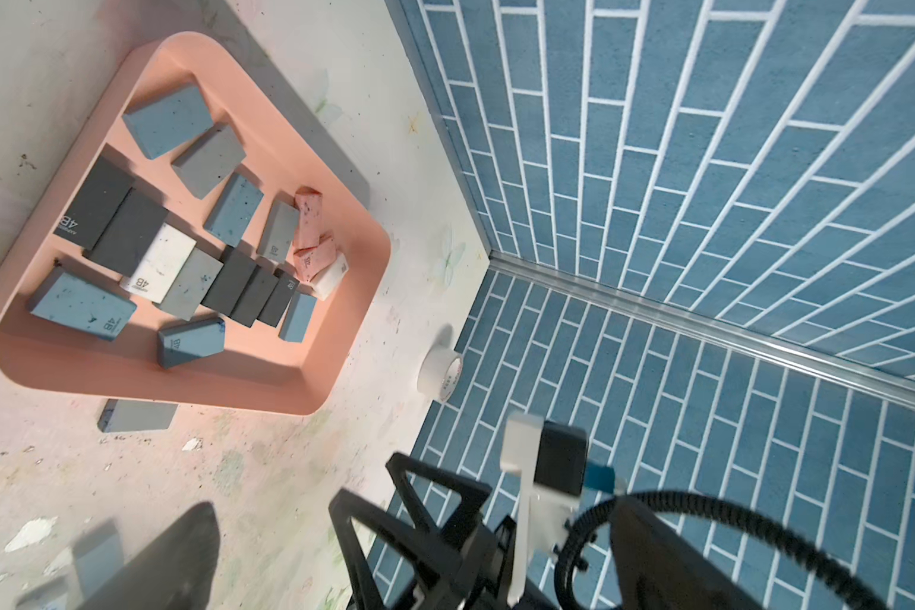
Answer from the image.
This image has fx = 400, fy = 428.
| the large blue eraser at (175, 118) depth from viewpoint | 23.5 centimetres. |
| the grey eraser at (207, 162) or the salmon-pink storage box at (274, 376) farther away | The salmon-pink storage box. |
